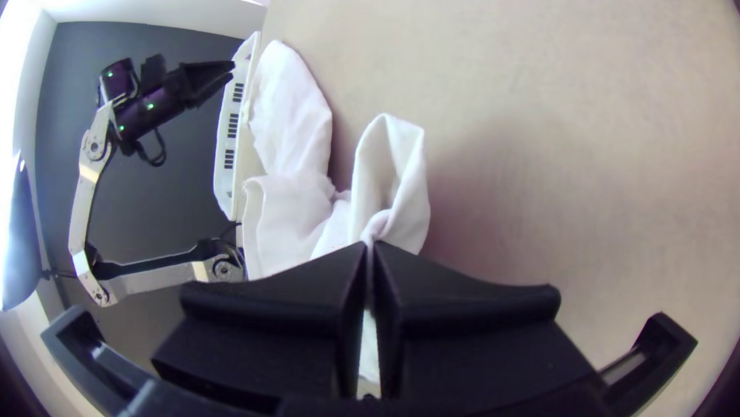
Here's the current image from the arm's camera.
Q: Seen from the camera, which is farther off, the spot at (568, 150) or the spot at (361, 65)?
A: The spot at (361, 65).
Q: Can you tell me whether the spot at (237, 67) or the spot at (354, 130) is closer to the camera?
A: The spot at (354, 130).
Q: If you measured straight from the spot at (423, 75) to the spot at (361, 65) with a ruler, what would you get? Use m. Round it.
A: 0.10 m.
